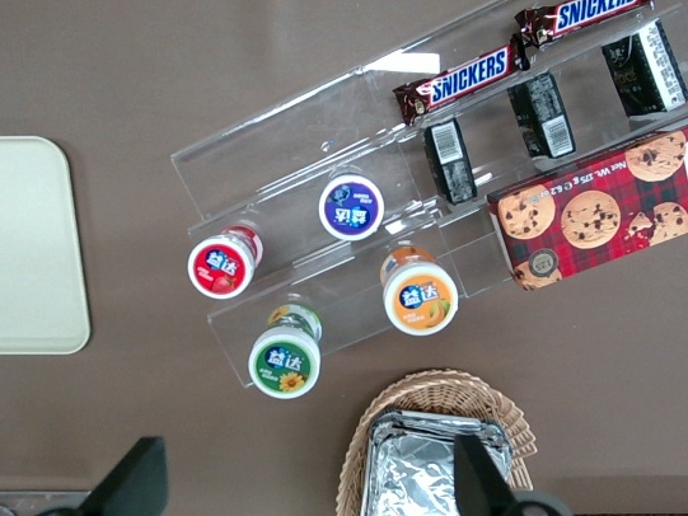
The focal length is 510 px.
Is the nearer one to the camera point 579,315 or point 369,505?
point 369,505

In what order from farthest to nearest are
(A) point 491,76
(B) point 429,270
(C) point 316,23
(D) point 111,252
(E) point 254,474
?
(E) point 254,474 → (D) point 111,252 → (C) point 316,23 → (A) point 491,76 → (B) point 429,270

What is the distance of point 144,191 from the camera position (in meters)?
0.573

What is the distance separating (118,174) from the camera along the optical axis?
57.0 centimetres

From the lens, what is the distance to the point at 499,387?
611 millimetres

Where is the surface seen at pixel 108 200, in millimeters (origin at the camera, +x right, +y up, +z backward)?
(-266, 65, -576)

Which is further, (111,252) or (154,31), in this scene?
(111,252)

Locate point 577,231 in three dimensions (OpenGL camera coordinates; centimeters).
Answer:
(18.7, 2.1, -40.3)

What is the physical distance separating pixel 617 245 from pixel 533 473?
367mm

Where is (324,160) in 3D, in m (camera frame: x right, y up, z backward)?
(-0.021, 0.107, -0.555)

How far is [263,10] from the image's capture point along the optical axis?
535mm

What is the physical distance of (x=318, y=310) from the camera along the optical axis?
504 millimetres

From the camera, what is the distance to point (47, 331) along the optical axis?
0.606 metres

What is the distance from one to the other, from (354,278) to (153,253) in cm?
23.9

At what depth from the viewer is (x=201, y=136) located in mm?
557

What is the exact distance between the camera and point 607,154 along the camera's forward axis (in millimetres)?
402

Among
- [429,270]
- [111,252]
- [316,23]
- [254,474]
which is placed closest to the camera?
[429,270]

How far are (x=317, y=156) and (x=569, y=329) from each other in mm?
357

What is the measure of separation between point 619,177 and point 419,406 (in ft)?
1.121

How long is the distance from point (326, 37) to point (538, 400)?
0.489 meters

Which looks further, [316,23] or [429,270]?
[316,23]

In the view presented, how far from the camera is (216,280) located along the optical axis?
419mm

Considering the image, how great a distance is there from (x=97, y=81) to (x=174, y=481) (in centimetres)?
49.3
